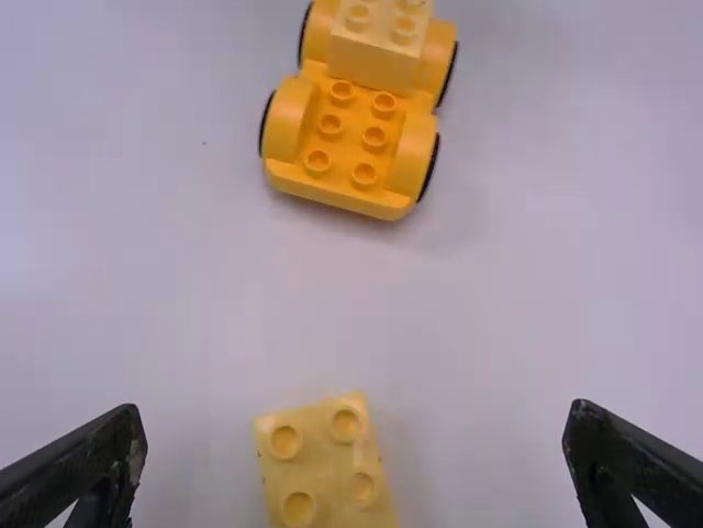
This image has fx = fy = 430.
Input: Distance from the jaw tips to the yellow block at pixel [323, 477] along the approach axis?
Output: Approx. 0.3 inches.
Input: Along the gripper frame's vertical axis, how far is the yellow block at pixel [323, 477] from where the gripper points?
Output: Down 1.0 inches.
